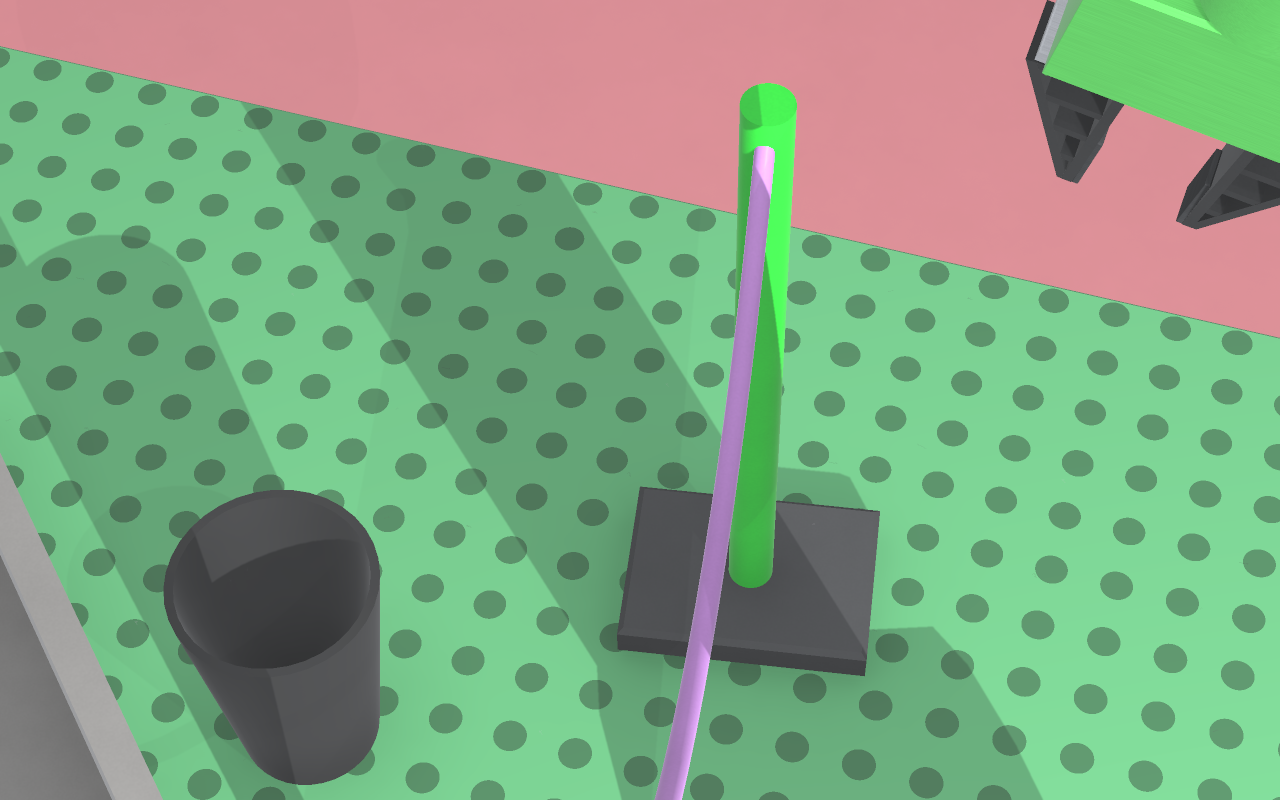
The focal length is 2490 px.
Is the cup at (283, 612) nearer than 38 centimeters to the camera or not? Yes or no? no
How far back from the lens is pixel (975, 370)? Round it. around 94 centimeters
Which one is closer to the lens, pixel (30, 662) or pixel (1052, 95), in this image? pixel (1052, 95)
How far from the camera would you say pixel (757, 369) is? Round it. around 76 centimeters
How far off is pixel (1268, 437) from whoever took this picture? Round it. around 92 centimeters
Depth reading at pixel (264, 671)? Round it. around 77 centimeters
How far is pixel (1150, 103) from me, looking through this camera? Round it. around 68 centimeters
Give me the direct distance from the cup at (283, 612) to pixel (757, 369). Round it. around 20 centimeters
